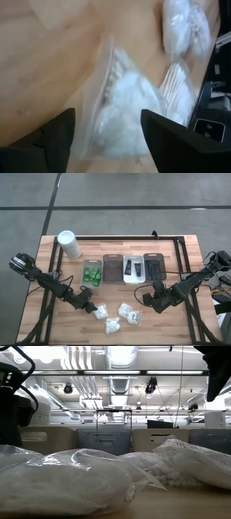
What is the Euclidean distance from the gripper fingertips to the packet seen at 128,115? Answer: 2.5 cm
